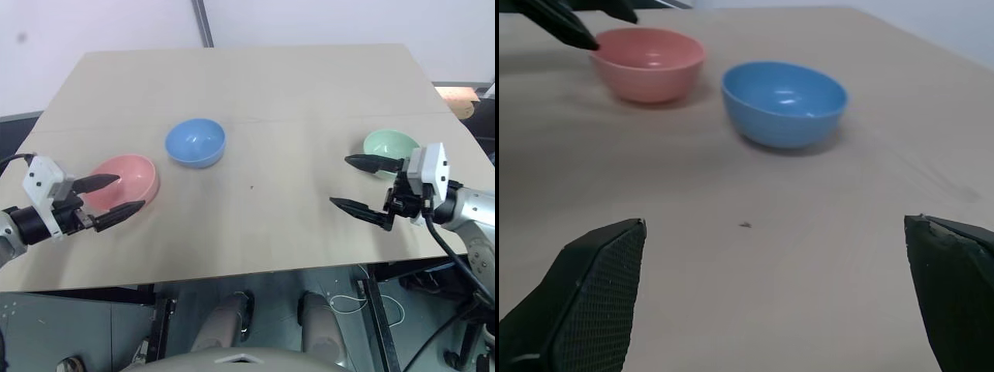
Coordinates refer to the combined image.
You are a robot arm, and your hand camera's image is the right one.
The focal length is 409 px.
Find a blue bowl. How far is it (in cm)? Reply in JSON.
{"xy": [785, 101], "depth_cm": 45.0}
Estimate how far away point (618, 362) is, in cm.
8.1
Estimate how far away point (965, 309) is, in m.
0.073
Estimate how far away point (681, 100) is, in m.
0.458
